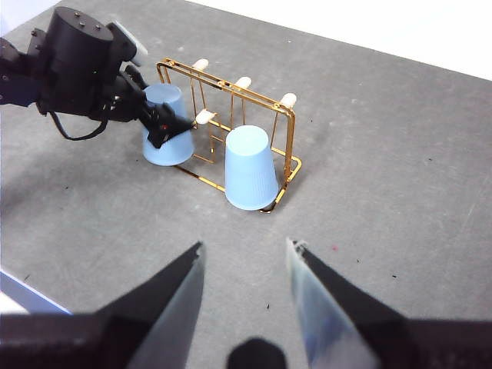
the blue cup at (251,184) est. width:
6.8 cm.
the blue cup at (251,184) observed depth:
47.7 cm.
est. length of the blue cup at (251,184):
12.6 cm.
